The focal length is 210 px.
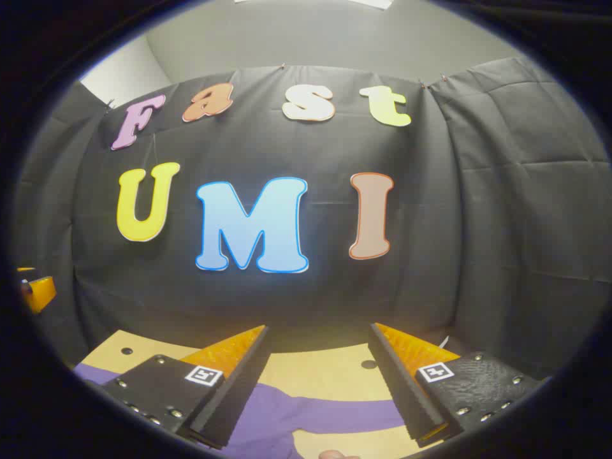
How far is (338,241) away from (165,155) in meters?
0.903

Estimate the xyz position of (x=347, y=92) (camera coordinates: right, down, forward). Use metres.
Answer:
(0.221, -0.912, 0.918)

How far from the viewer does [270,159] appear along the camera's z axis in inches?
30.27

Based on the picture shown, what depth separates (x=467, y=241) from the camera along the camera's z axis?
2.890 feet

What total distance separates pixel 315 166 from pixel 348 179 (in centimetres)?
16.5

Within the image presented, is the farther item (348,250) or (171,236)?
(348,250)

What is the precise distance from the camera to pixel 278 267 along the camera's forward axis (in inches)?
29.10

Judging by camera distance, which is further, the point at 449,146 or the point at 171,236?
the point at 449,146

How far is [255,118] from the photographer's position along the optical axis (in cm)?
76.7

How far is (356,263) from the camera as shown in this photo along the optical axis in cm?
87.5

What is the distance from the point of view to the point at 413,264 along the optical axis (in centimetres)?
94.5

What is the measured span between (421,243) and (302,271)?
64.8 cm

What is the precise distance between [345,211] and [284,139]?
17.47 inches

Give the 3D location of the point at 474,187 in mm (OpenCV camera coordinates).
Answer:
(931, -276, 828)

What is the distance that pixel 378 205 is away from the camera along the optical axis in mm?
891

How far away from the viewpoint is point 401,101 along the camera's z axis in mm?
1049

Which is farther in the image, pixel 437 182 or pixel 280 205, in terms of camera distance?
pixel 437 182

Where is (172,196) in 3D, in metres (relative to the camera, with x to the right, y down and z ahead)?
(-0.536, -0.151, 0.681)

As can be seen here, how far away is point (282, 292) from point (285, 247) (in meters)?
0.208

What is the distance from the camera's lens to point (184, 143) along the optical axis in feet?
2.337

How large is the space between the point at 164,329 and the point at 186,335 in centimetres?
11.7
